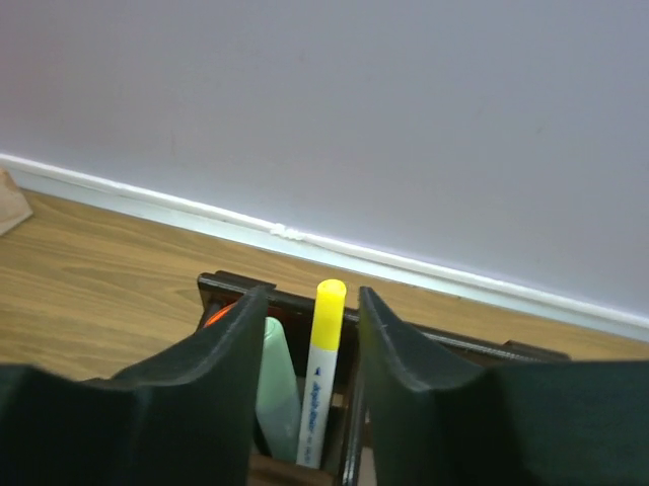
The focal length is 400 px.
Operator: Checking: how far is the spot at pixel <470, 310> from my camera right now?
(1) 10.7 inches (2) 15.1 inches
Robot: 2
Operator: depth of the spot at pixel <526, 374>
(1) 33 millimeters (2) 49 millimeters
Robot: 1
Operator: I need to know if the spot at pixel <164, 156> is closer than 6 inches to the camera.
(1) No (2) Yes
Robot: 1
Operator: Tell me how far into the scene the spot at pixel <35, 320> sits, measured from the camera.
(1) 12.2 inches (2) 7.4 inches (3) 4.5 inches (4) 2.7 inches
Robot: 1
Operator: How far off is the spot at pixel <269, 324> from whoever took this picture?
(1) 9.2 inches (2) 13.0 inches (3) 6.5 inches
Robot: 3
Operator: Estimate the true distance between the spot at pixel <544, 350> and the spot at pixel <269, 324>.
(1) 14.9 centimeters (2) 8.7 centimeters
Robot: 1
